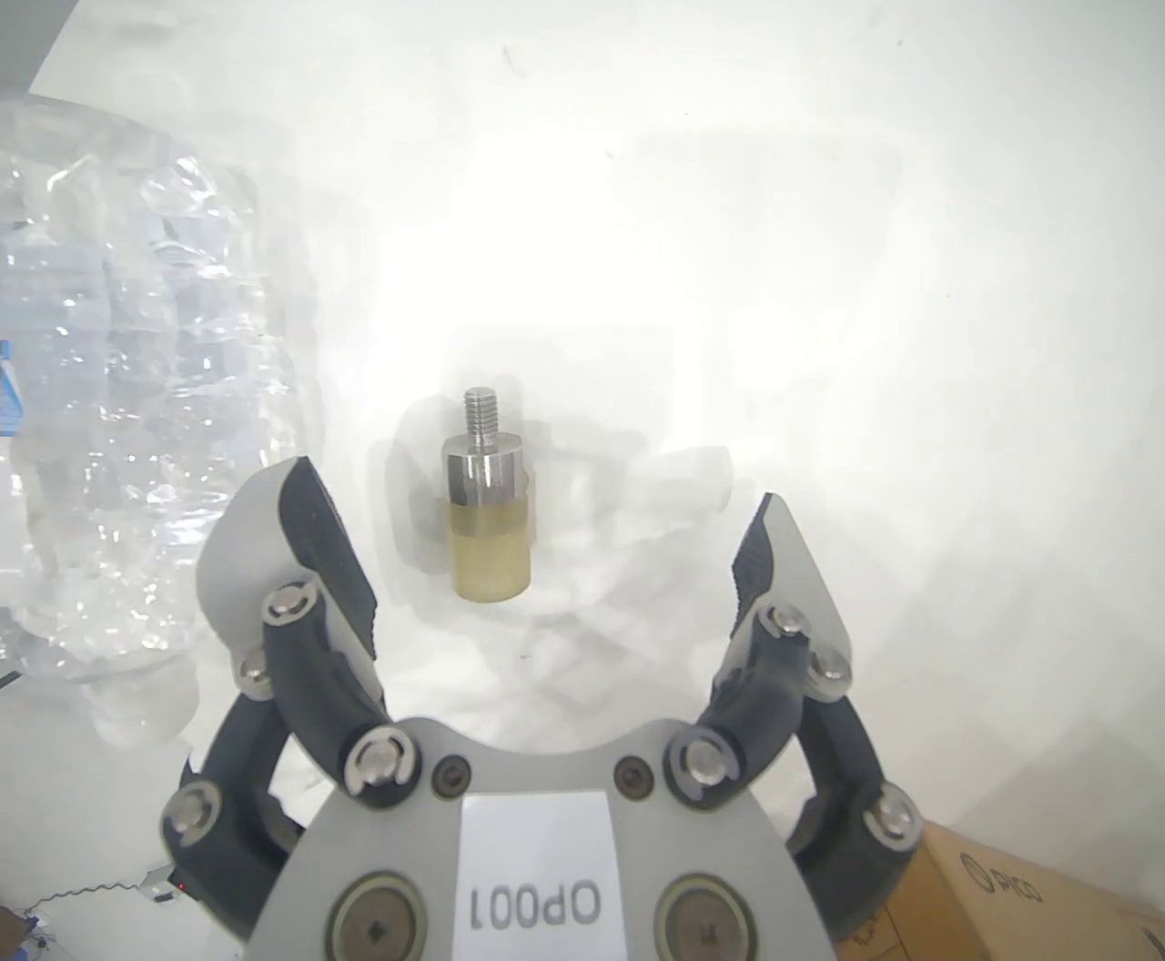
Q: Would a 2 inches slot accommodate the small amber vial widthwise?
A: Yes.
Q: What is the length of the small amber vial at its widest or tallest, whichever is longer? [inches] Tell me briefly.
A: Best guess, 2.6 inches.
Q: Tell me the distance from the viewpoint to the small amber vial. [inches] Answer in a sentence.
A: It's 4.8 inches away.
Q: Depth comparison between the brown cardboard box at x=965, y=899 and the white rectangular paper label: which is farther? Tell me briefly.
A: the brown cardboard box
